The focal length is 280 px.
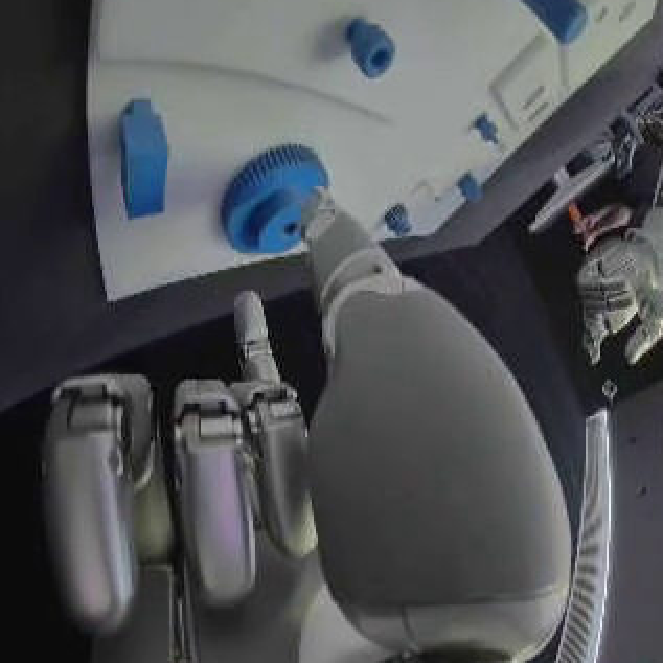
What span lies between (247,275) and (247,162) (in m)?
0.103

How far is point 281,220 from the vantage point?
13.6 centimetres

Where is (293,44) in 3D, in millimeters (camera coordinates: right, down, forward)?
(-12, -75, 74)

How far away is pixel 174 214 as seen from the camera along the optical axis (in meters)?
0.116

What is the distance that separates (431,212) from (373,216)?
11.7 cm

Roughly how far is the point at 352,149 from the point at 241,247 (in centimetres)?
7.8

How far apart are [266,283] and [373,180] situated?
0.381 ft

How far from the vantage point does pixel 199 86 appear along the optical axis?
0.251ft

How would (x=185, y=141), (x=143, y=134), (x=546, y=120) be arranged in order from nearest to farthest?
(x=143, y=134) < (x=185, y=141) < (x=546, y=120)

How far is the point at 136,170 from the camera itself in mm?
63

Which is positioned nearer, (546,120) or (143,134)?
(143,134)

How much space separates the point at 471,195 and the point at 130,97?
0.305 meters

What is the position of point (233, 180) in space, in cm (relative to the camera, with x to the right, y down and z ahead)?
(-4.6, -5.8, 12.2)

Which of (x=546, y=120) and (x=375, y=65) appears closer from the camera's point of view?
(x=375, y=65)

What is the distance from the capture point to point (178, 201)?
11.2 centimetres

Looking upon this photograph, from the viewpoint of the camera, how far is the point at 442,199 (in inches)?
11.79

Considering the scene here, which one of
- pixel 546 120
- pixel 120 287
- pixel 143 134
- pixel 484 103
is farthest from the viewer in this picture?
pixel 546 120

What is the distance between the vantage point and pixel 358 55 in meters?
0.075

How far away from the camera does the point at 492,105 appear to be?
177 mm

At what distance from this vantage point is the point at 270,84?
92 mm

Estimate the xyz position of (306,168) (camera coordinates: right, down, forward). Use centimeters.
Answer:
(-1.2, -6.3, 12.8)

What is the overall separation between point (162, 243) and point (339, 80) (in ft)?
0.340

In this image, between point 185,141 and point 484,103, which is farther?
point 484,103
